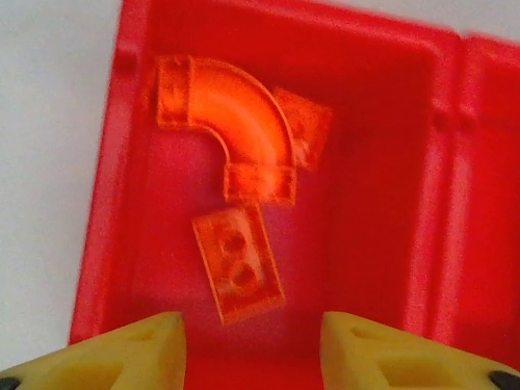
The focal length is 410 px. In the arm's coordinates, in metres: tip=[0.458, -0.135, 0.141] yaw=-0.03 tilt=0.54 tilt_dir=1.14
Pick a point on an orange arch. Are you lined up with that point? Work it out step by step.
Orange arch: pixel (211, 96)
Going straight down, the gripper lands at: (205, 267)
Error right in the image ≈ 0.003 m
Error up in the image ≈ 0.077 m
Image right, in the arm's axes = (cos(yaw), sin(yaw)) = (cos(-0.03), sin(-0.03)) = (1.000, -0.030)
Image up, in the arm's axes = (-sin(yaw), cos(yaw)) = (0.030, 1.000)
Move = error right × image right + error up × image up = 0.003 × (1.000, -0.030) + 0.077 × (0.030, 1.000) = (0.005, 0.077) m
New position = tip + move = (0.458, -0.135) + (0.005, 0.077) = (0.463, -0.058) m
Length of the move = √(0.005² + 0.077²) = 0.077 m
Lined up (within 0.02 m)? 0.077 ≥ 0.02, so no
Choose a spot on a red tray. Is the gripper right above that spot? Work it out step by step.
Red tray: pixel (368, 244)
Going straight down, the gripper lands at: (205, 267)
Error right in the image ≈ 0.066 m
Error up in the image ≈ 0.011 m
Image right, in the arm's axes = (cos(yaw), sin(yaw)) = (cos(-0.03), sin(-0.03)) = (1.000, -0.030)
Image up, in the arm's axes = (-sin(yaw), cos(yaw)) = (0.030, 1.000)
Move = error right × image right + error up × image up = 0.066 × (1.000, -0.030) + 0.011 × (0.030, 1.000) = (0.066, 0.009) m
New position = tip + move = (0.458, -0.135) + (0.066, 0.009) = (0.524, -0.126) m
Length of the move = √(0.066² + 0.009²) = 0.067 m
Lined up (within 0.02 m)? 0.067 ≥ 0.02, so no
